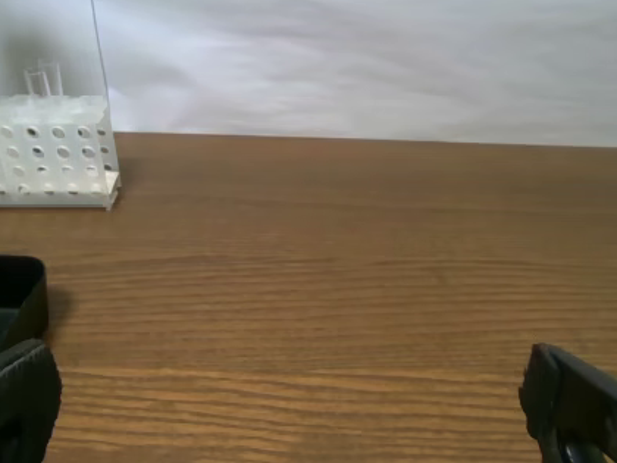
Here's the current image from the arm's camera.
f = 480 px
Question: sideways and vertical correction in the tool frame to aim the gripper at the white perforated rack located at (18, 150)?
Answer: left 248 millimetres, then down 72 millimetres

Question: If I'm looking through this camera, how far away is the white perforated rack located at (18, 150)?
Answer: 429 millimetres

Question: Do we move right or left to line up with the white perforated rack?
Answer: left

